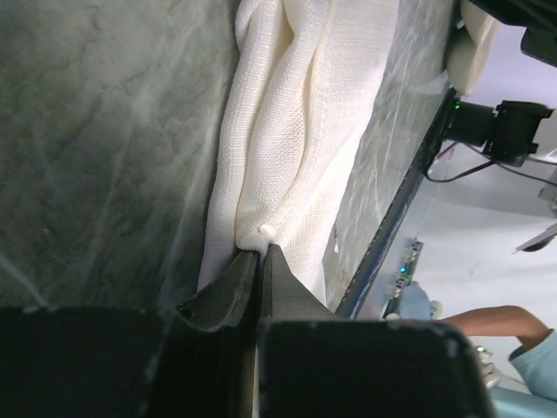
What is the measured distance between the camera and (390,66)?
244 millimetres

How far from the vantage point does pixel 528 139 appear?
468mm

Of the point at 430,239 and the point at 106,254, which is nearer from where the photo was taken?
the point at 106,254

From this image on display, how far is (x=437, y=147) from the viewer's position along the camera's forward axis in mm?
528

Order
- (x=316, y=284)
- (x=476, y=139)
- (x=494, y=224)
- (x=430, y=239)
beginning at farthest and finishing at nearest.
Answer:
(x=430, y=239), (x=494, y=224), (x=476, y=139), (x=316, y=284)

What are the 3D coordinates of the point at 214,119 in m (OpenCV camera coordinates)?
(-0.020, -0.028, 0.109)

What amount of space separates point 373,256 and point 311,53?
0.364 m

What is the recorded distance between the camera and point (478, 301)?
1.677 meters

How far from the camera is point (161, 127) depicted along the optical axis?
0.092 meters

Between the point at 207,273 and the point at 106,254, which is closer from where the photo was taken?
the point at 106,254

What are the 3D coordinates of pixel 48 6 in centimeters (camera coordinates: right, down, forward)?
(-4.1, -3.6, 6.2)

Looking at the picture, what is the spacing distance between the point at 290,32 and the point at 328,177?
6.9 centimetres

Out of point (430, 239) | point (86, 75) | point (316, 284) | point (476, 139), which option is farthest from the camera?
point (430, 239)

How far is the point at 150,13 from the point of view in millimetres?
78

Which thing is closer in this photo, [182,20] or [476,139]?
[182,20]

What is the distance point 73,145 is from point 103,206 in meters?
0.017

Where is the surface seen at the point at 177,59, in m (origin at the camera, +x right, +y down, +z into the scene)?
(-0.026, -0.038, 0.089)

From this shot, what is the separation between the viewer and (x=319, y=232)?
17.0 centimetres

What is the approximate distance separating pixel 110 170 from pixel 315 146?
74 mm

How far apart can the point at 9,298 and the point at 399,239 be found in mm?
611

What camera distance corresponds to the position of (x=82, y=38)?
0.223 ft

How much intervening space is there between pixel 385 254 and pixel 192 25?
468 millimetres

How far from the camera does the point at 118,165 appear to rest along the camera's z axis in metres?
0.085
